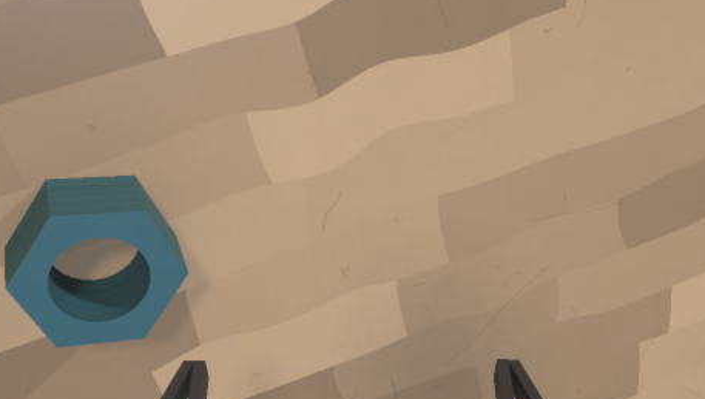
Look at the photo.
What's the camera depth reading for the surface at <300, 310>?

Around 18.8 cm.

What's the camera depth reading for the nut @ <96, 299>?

Around 16.3 cm.

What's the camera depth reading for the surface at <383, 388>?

Around 20.5 cm.

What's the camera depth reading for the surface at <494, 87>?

Around 17.8 cm.

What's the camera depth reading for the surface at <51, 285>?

Around 15.7 cm.

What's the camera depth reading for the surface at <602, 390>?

Around 23.0 cm.

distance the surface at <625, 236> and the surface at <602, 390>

Around 4.6 cm.

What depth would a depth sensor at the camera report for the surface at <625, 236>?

Around 20.8 cm.

